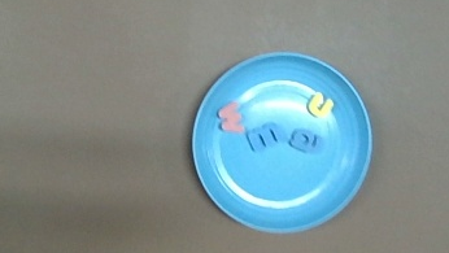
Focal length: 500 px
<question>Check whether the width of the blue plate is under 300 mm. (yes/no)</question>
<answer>yes</answer>
